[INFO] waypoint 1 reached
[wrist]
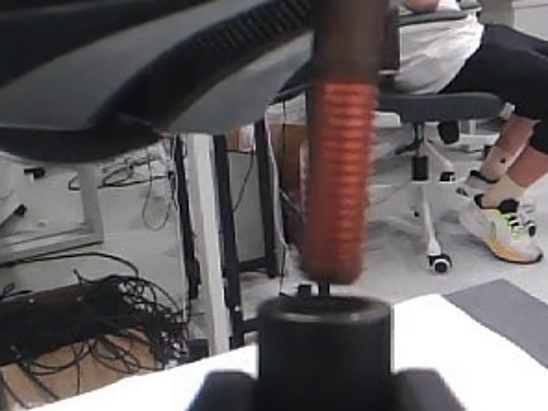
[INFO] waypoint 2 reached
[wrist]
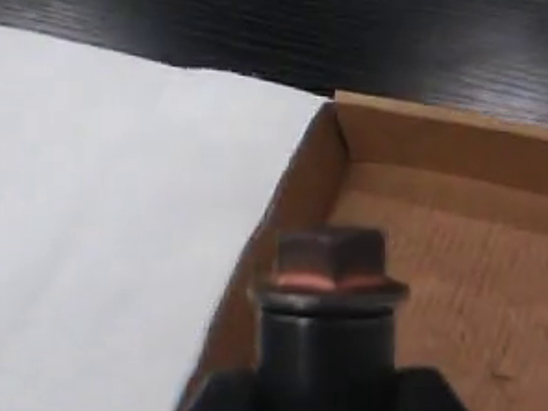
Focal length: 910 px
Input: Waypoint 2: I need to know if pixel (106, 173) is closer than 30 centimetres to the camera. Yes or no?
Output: no
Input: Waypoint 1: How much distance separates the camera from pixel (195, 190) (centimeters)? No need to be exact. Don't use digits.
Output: one hundred ninety-six centimetres
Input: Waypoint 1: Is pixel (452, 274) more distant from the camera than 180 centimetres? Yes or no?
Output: yes
